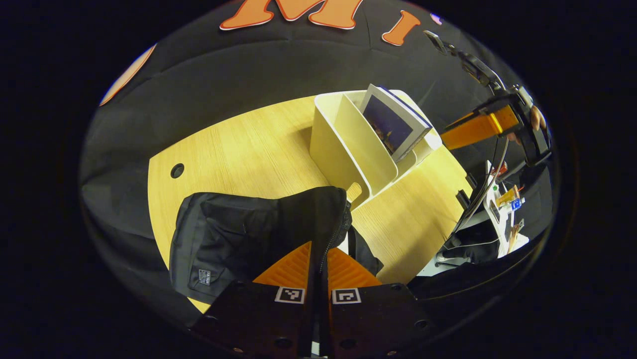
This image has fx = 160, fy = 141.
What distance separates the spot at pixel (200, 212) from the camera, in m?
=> 0.292 metres
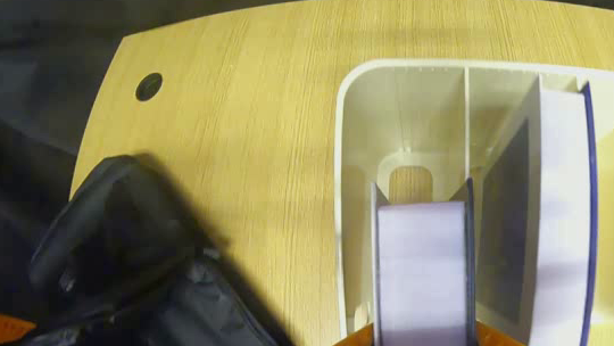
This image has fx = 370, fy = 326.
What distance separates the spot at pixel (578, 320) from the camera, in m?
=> 0.115 metres
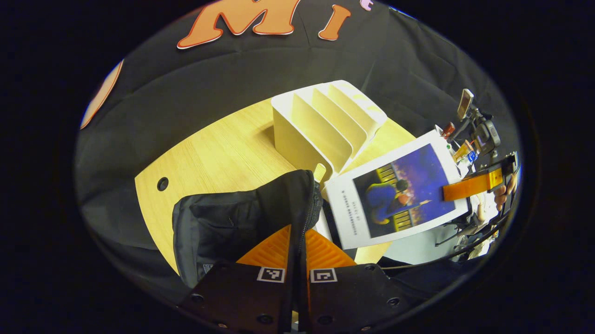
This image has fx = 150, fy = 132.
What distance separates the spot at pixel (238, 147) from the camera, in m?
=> 0.481 metres
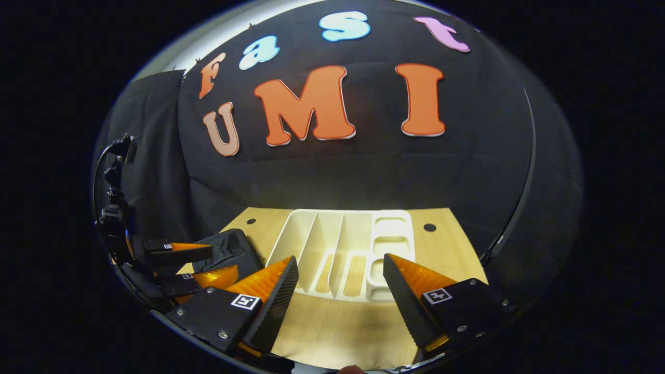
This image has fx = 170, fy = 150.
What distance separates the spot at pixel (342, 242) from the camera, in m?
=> 0.467 metres
